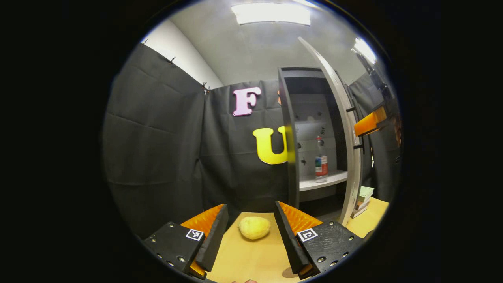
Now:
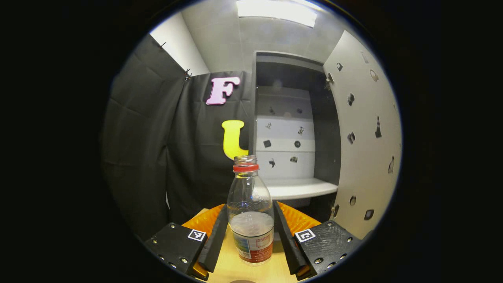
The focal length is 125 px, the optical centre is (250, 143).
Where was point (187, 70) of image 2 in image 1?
[204, 84]
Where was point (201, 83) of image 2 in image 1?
[223, 96]
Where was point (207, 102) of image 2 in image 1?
[234, 114]
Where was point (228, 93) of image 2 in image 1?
[253, 104]
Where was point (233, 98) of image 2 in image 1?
[258, 107]
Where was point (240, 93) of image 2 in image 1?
[264, 102]
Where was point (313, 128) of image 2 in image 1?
[332, 128]
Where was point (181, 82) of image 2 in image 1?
[201, 96]
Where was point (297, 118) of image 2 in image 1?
[318, 120]
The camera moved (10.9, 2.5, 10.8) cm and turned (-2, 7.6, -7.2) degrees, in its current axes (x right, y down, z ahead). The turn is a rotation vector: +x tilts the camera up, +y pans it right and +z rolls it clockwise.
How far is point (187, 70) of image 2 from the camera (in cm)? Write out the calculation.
Same point in image 1: (204, 84)
Lens distortion: too large to triangulate
Estimated depth ≈ 121.7 cm
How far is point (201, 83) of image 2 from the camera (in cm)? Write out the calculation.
Same point in image 1: (223, 96)
Lens distortion: too large to triangulate
Estimated depth ≈ 108.0 cm
